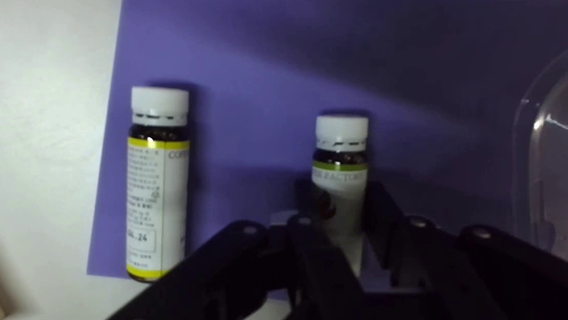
Of the yellow-banded bottle at pixel (157, 203) and the point at (403, 30), the one in front from the camera's view is the yellow-banded bottle at pixel (157, 203).
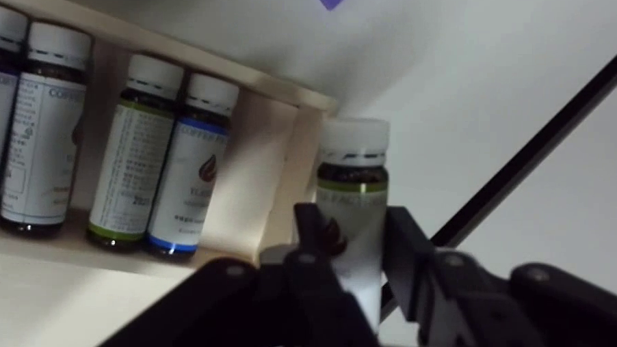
Of the point at (534, 279) and the small bottle at pixel (359, 141), the one in front from the camera's view is the point at (534, 279).
